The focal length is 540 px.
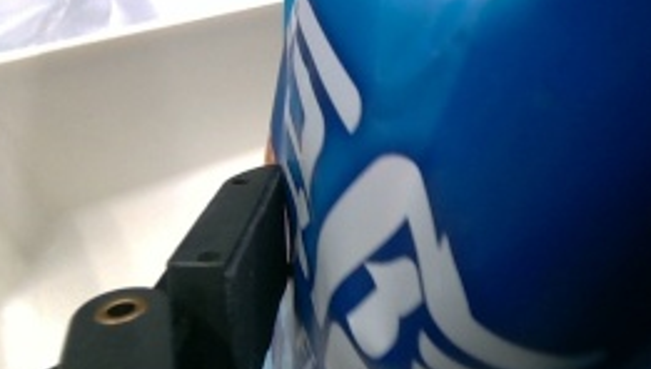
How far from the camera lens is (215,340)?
0.254 feet

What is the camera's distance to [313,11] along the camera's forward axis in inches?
2.79

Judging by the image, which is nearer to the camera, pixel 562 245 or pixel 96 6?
pixel 562 245

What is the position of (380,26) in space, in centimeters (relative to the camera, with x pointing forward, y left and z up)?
(5.9, -0.6, 1.8)

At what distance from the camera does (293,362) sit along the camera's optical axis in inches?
4.05

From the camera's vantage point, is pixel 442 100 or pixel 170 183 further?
pixel 170 183

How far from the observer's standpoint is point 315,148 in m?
0.078

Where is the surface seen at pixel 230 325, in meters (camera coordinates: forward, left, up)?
(0.077, 0.013, -0.019)

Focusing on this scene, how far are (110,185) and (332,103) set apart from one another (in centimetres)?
19.9

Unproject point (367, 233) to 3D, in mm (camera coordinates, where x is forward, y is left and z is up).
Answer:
(71, -6, -6)

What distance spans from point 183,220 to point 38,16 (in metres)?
0.110

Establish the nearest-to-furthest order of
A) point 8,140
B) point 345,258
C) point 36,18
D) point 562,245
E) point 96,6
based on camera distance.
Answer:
point 562,245 → point 345,258 → point 8,140 → point 36,18 → point 96,6

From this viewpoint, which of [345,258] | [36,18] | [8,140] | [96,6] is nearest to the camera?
[345,258]

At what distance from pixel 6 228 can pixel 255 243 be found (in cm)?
17.2

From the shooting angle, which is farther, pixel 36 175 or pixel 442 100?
pixel 36 175

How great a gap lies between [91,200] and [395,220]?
0.693 feet

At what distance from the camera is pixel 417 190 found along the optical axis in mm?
61

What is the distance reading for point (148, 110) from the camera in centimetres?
22.9

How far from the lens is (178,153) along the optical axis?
251 millimetres

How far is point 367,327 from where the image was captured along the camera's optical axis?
0.076 metres

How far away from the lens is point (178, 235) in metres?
0.241

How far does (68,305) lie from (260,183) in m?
0.155
